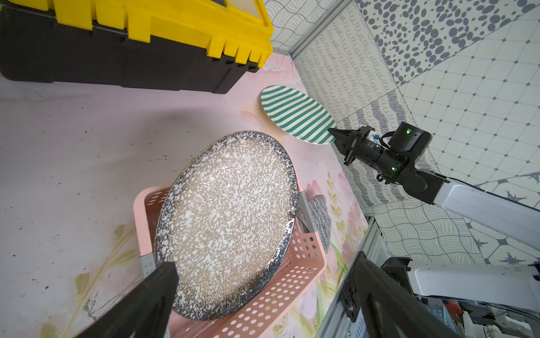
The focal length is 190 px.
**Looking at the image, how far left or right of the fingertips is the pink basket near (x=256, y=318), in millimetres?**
Left: 15 mm.

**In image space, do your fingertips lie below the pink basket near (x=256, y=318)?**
No.

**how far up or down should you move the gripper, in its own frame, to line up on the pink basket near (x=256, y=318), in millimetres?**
Down: 222 mm.

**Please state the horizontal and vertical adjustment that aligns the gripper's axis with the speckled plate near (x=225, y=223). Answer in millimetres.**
Left: 61 mm, down: 115 mm.

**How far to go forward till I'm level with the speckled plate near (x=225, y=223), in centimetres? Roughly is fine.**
Approximately 16 cm.

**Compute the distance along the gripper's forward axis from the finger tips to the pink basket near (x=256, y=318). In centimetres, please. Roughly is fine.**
Approximately 9 cm.

